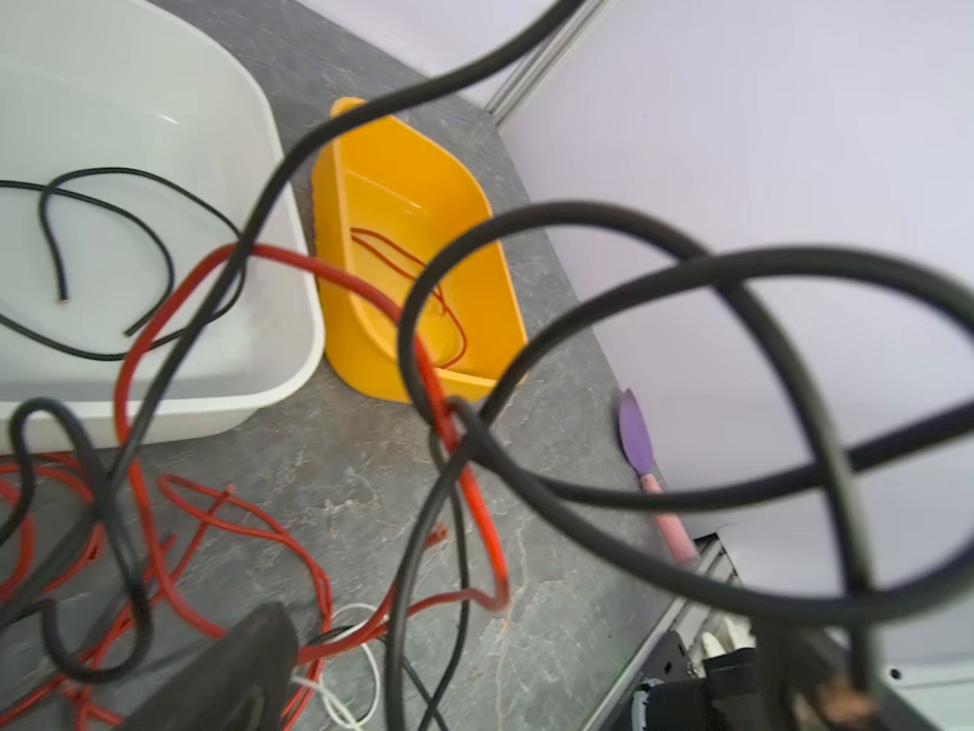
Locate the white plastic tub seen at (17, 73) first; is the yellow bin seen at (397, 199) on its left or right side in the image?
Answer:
right
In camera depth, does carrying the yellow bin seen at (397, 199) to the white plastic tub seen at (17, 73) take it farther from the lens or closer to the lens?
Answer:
closer
